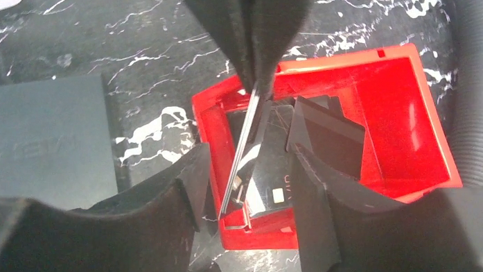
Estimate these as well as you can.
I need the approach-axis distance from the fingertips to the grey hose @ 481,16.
20.8 cm.
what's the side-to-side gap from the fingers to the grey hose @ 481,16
Right: 26.0 cm.
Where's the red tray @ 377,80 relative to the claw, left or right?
Right.
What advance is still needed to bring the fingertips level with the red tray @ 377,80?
11.7 cm.
